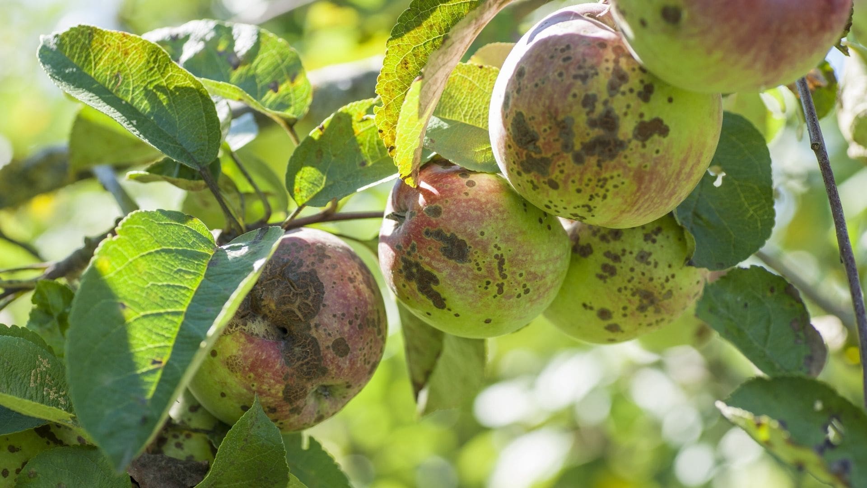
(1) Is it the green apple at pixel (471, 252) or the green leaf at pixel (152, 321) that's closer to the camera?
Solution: green leaf
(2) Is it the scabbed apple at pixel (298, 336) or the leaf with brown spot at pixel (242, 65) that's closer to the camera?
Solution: scabbed apple
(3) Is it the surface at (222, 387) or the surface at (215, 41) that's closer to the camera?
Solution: surface at (222, 387)
